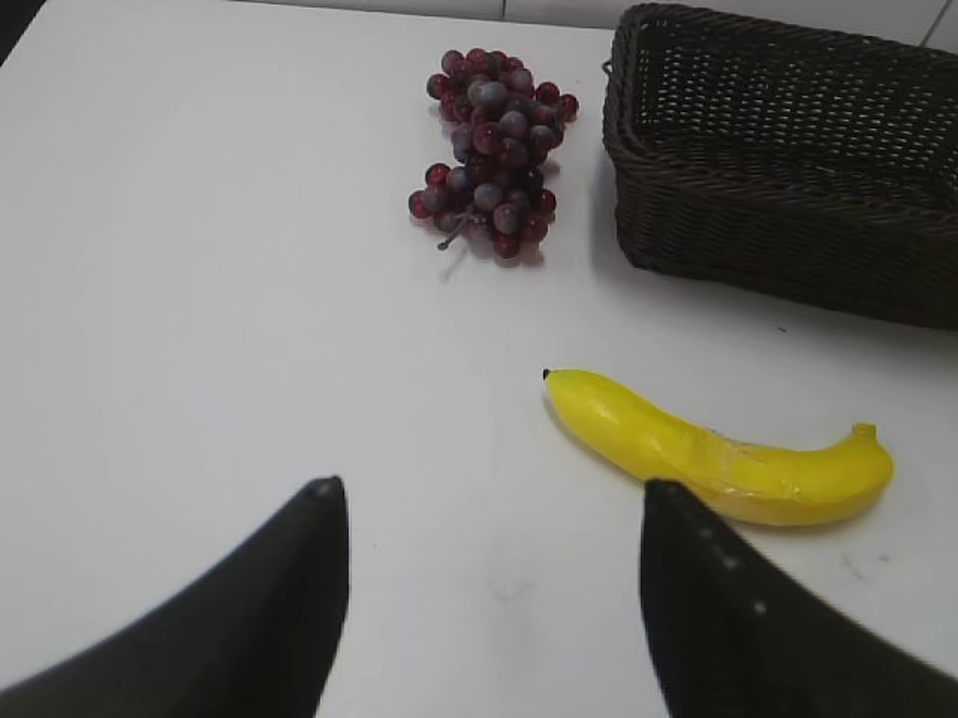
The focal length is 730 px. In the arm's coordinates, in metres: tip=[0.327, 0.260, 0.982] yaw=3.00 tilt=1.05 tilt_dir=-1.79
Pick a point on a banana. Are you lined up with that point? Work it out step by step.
Banana: pixel (719, 456)
Going straight down, the gripper lands: below the image
Gap right in the image ≈ 0.136 m
Gap up in the image ≈ 0.130 m
Image right, in the arm's axes = (cos(yaw), sin(yaw)) = (cos(3.00), sin(3.00)) = (-0.990, 0.141)
Image up, in the arm's axes = (-sin(yaw), cos(yaw)) = (-0.141, -0.990)
Move = gap right × image right + gap up × image up = 0.136 × (-0.990, 0.141) + 0.130 × (-0.141, -0.990) = (-0.153, -0.110) m
Goal = tip + move = (0.327, 0.260) + (-0.153, -0.110) = (0.174, 0.150) m
Length of the move = √((-0.153)² + (-0.110)²) = 0.188 m
Lined up (within 0.02 m)? 0.188 ≥ 0.02, so no
